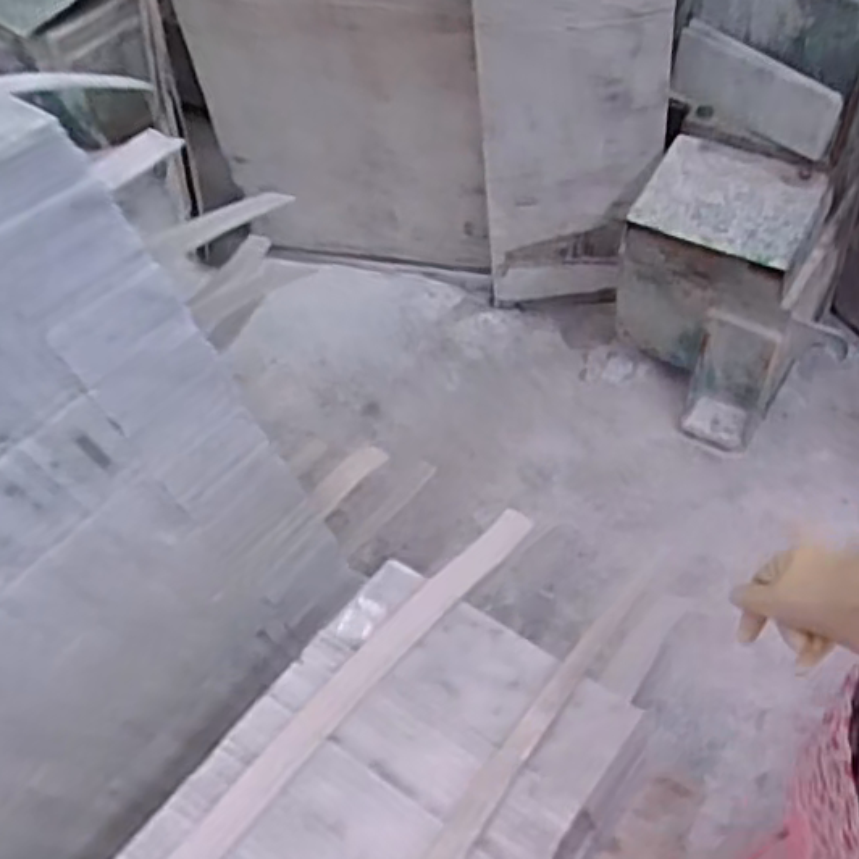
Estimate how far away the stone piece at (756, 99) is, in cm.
162.8
